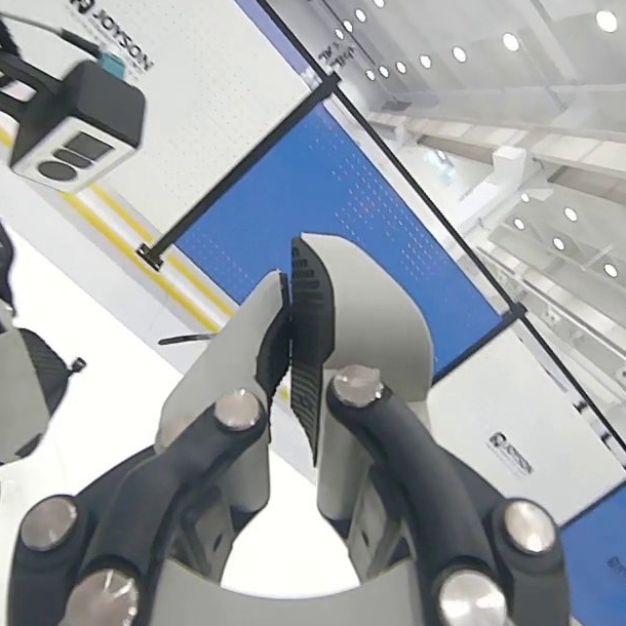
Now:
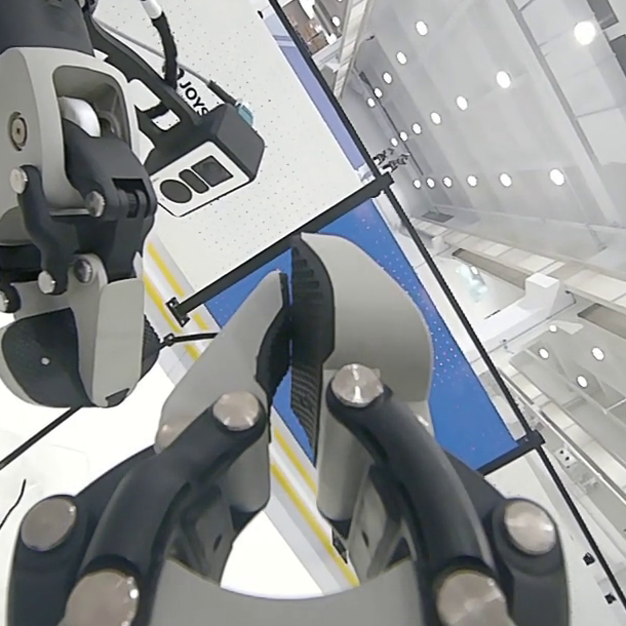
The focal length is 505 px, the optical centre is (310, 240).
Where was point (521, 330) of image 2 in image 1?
[495, 206]
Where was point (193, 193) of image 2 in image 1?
[77, 169]
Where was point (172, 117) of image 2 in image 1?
[25, 88]
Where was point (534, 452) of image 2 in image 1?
[518, 321]
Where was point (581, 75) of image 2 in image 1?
out of view
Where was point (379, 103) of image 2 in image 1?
out of view
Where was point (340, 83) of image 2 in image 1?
out of view
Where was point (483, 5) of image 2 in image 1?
out of view
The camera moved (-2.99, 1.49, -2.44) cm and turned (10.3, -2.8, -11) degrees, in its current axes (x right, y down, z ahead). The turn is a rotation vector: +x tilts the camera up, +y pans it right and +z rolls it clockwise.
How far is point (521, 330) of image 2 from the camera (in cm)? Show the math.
Same point in image 1: (495, 206)
Lens distortion: small
Corrected for the turn = (495, 206) rotated by (-10.3, 2.8, 11) degrees = (520, 336)
Shift in y = 336 - 330 = 6 px, too small to triangulate
Depth by eye ≈ 564.0 cm
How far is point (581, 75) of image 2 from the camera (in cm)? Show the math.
Same point in image 1: out of view, so can't triangulate
Depth by eye ≈ 455.8 cm
